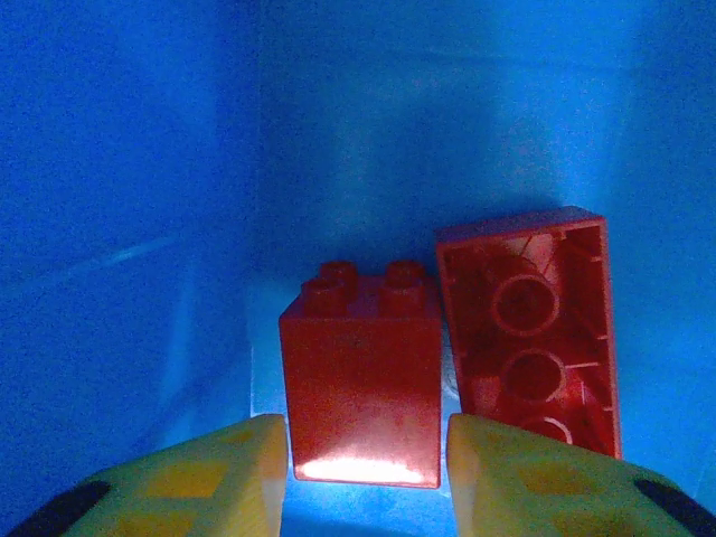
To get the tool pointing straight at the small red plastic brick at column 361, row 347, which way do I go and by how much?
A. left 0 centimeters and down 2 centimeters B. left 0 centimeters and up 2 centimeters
B
